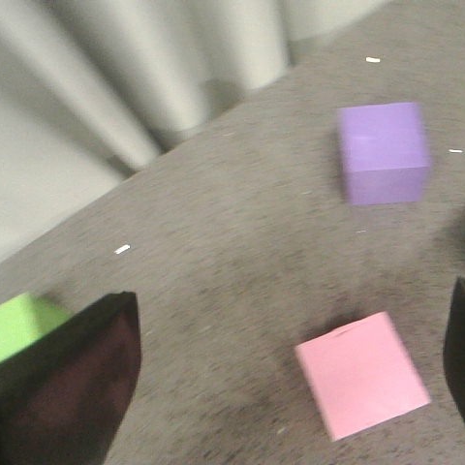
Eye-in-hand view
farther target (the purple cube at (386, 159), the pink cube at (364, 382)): purple cube
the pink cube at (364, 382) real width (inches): 2.5
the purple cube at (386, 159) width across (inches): 2.5
